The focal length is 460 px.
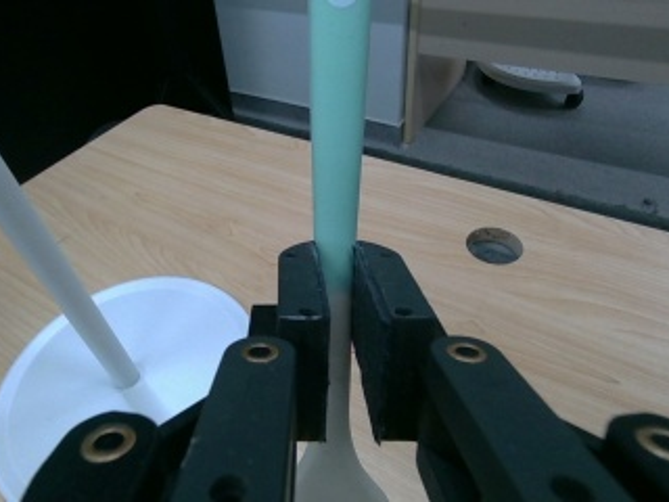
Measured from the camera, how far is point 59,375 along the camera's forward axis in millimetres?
340

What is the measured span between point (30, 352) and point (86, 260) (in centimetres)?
11.7

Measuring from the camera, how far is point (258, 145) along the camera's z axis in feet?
1.925

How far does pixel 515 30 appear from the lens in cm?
128.6

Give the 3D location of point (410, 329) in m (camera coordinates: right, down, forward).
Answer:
(0.013, 0.013, 0.077)

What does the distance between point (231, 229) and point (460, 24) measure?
117.3 centimetres

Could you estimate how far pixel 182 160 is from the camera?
57.3 centimetres

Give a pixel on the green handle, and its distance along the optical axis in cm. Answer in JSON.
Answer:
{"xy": [339, 134], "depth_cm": 8.6}

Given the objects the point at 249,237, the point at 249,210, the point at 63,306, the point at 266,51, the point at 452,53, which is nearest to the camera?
the point at 63,306

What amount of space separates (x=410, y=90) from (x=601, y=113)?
29.48 inches

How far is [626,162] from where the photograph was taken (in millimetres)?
1530

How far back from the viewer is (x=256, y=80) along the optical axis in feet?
6.015

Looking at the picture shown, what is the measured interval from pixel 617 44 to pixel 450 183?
39.72 inches

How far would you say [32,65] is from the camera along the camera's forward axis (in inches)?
55.04

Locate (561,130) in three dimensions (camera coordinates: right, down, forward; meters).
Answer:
(0.801, -0.428, 1.680)

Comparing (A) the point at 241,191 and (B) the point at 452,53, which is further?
(B) the point at 452,53

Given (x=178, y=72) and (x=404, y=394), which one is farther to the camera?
(x=178, y=72)

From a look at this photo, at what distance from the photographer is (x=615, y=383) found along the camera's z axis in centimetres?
33.3
